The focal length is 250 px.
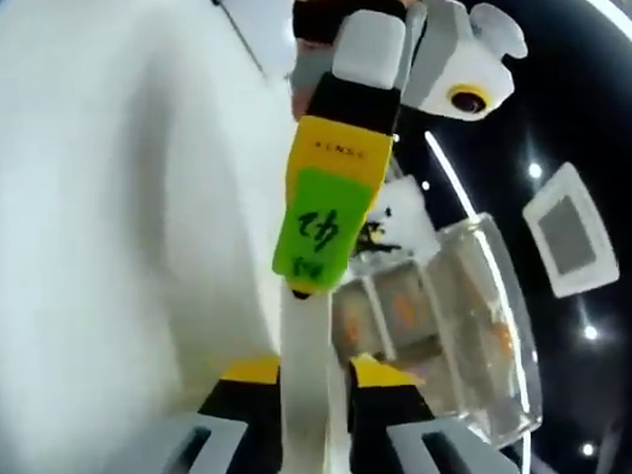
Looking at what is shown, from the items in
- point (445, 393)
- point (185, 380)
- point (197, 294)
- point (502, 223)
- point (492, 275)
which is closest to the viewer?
point (185, 380)

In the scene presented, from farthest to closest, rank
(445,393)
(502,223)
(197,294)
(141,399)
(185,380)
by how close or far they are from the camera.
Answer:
(502,223)
(445,393)
(197,294)
(185,380)
(141,399)

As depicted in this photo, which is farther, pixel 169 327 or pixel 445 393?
pixel 445 393

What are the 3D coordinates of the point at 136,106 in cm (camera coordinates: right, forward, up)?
(-9.4, 9.7, 6.9)

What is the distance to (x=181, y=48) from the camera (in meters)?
0.157

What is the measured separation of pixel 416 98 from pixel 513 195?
310.6 centimetres

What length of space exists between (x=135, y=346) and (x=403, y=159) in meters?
5.580

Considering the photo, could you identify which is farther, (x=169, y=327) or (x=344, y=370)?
(x=344, y=370)

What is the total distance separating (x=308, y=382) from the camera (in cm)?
6.9

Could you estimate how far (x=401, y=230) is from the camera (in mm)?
4924

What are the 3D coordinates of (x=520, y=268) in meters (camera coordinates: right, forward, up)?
(2.630, 2.503, -0.399)

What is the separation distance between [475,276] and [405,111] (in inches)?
193.50

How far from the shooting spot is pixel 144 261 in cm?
8.4

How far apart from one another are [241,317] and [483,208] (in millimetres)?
3785

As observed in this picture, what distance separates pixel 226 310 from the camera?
13.0cm

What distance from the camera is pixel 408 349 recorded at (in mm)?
271

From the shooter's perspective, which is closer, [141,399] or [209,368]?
[141,399]

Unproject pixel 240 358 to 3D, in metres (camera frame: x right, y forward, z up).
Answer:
(-0.041, 0.123, -0.066)

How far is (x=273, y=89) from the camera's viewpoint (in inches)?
26.47

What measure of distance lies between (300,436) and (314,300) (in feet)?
0.152

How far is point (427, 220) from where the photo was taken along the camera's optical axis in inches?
191.94

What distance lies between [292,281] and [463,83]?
13.3 centimetres

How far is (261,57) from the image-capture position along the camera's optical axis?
0.516m
